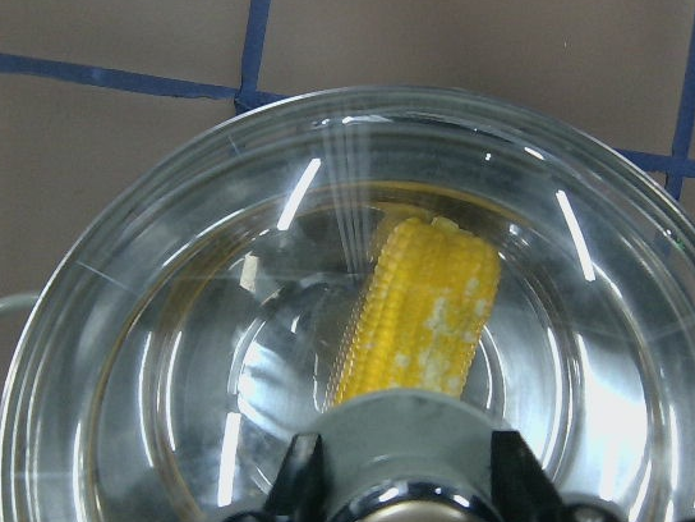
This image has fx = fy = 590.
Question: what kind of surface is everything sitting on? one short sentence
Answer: it's a brownish surface with blue lines running across it.

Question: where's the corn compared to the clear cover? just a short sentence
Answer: the corn is under the clear cover.

Question: Check the photo: how much farther is point [190, 420] than point [572, 276]? [cm] Just the number.
Answer: 4.5

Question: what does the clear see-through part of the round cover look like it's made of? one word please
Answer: glass

